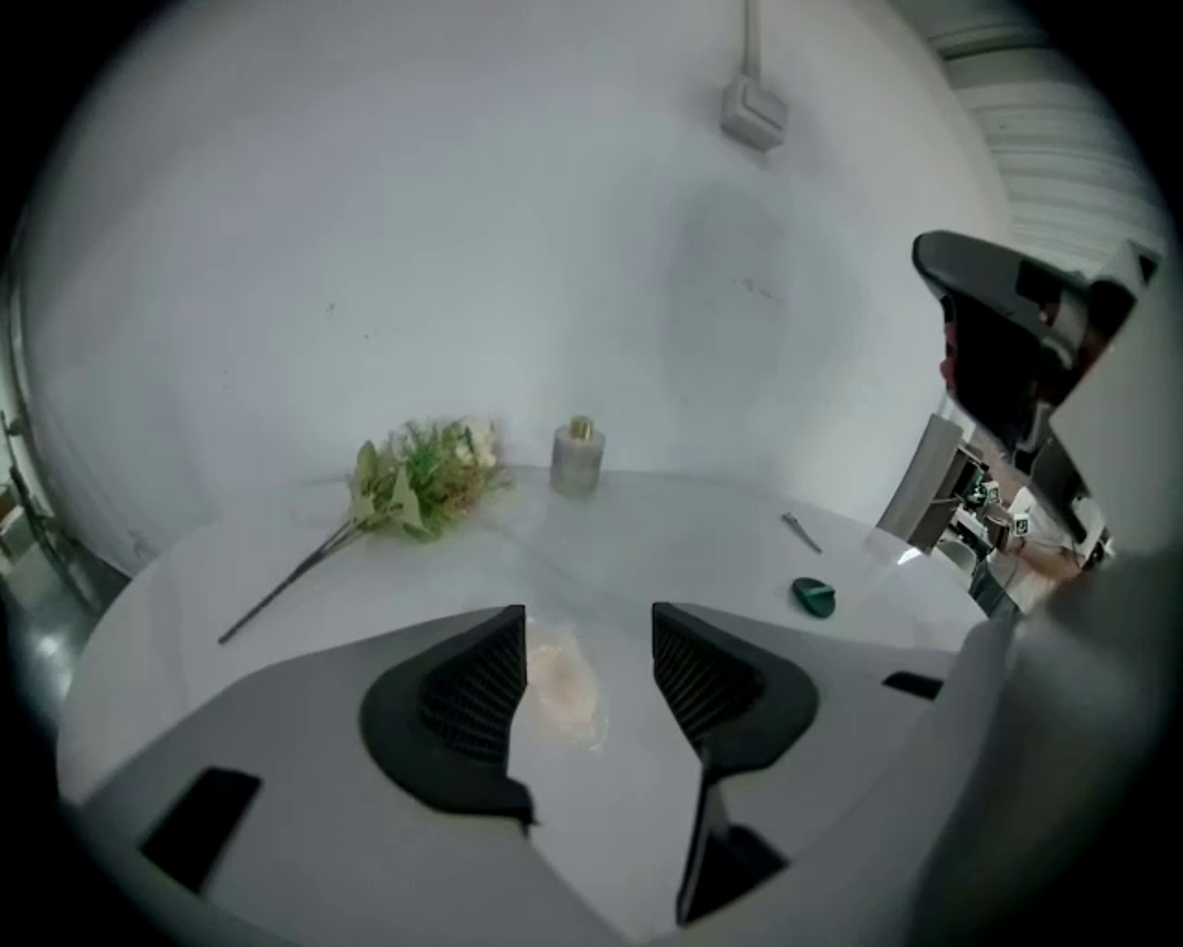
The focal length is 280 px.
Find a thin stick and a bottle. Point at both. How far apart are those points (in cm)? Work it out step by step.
Thin stick: at (342, 533), depth ≈ 19.5 cm
Bottle: at (577, 455), depth ≈ 33.8 cm
Offset across the image ≈ 21.5 cm
Depth offset = 33.8 - 19.5 = 14.3 cm
Total distance = √(offset across the image² + depth offset²) = √(21.5² + 14.3²) = 25.8 cm
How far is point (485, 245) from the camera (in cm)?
25.8
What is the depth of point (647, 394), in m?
0.39
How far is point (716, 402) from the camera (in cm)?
41.1
